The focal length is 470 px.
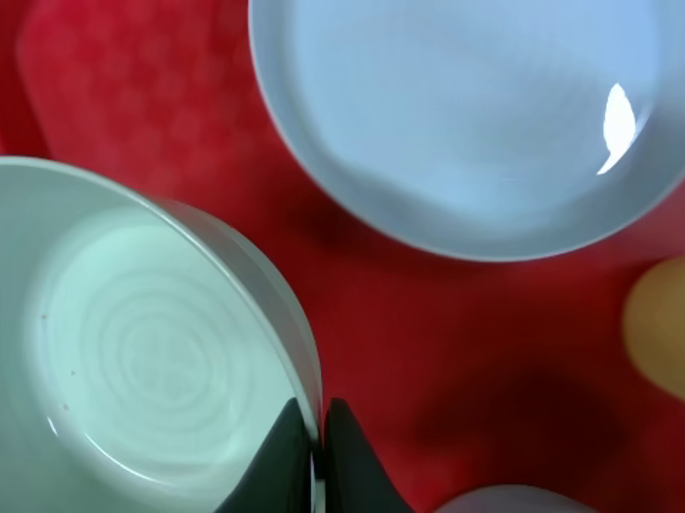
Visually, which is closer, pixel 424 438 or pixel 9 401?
pixel 9 401

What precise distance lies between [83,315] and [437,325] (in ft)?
0.436

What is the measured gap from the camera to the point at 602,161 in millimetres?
196

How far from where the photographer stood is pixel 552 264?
20.0 centimetres

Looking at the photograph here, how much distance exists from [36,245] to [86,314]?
24 millimetres

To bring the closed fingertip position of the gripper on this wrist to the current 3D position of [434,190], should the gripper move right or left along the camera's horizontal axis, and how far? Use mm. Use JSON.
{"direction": "right", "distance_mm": 43}

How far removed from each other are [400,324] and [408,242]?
1.46 inches

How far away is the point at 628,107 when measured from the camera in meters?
0.198

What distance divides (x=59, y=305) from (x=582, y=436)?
8.13 inches

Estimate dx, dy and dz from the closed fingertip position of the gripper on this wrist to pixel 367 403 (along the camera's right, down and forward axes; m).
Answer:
(0.015, 0.028, 0.098)

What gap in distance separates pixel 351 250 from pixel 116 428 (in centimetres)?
10.8

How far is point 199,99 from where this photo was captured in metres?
0.193

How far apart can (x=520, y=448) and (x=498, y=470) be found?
13 millimetres

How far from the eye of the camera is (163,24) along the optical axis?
7.59 inches

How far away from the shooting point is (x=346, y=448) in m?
0.071

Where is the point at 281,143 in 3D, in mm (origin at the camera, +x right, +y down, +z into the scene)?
(-26, -48, 195)

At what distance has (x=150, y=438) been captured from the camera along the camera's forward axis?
13.8cm

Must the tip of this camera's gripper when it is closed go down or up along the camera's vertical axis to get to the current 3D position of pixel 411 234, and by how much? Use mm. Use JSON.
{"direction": "up", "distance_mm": 43}

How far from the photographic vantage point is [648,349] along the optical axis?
178 millimetres

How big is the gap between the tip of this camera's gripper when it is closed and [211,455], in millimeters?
57

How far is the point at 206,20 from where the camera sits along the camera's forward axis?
194 mm

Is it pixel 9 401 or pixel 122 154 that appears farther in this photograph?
pixel 122 154

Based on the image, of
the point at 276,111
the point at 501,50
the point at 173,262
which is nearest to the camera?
the point at 173,262

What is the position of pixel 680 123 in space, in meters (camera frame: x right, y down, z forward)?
(0.134, -0.053, 0.189)

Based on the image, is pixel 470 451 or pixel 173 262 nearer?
pixel 173 262

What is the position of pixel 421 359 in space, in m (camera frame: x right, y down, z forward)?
(0.033, 0.043, 0.195)

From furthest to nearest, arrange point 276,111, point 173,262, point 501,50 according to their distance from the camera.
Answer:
point 501,50
point 276,111
point 173,262
